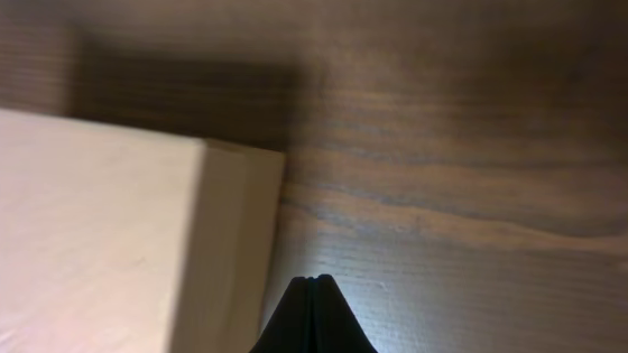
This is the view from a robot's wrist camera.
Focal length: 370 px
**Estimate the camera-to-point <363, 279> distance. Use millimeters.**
225 mm

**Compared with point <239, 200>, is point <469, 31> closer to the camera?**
no

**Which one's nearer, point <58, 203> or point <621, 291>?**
point <58, 203>

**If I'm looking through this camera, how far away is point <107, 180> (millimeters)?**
149 mm

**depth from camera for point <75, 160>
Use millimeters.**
154 mm

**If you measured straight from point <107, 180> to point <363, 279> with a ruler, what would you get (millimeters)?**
152 mm

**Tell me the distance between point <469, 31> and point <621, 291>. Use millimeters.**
163 mm

